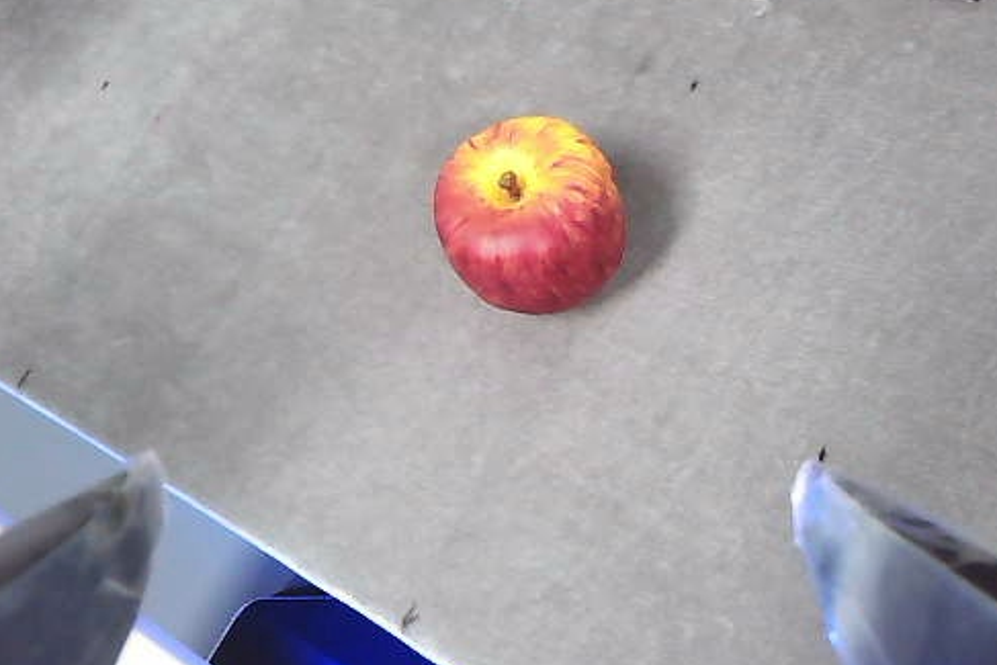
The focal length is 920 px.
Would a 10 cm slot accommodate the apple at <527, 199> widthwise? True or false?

True

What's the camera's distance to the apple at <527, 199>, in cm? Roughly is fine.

33

